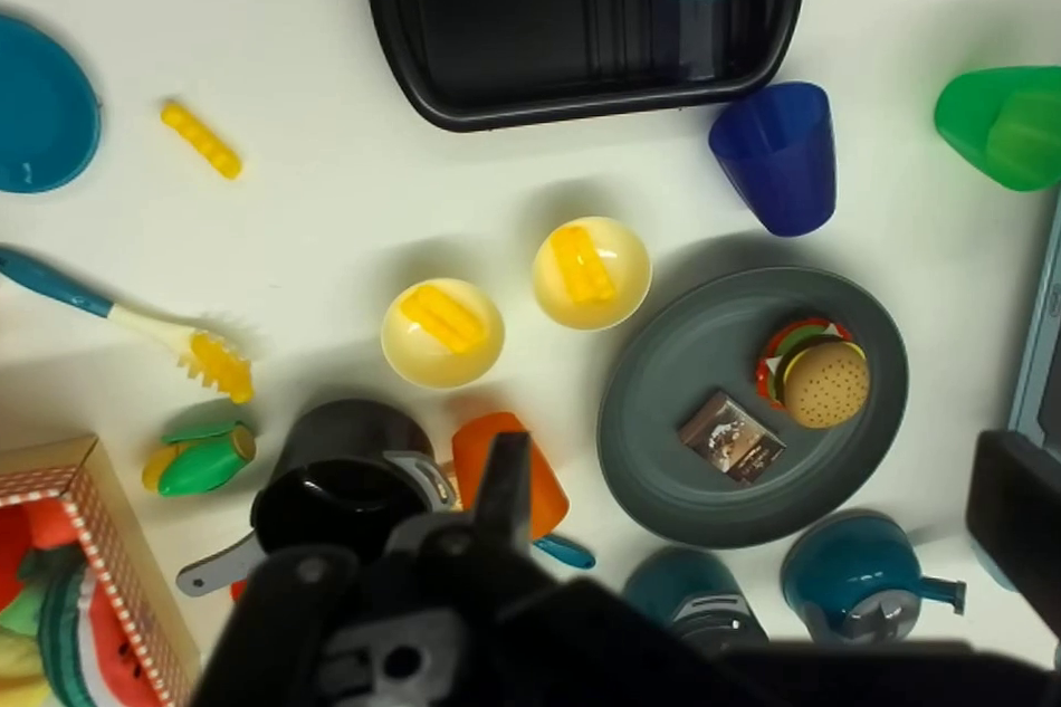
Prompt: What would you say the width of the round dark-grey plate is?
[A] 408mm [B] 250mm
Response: [B]

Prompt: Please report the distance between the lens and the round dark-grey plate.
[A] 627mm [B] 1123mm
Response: [A]

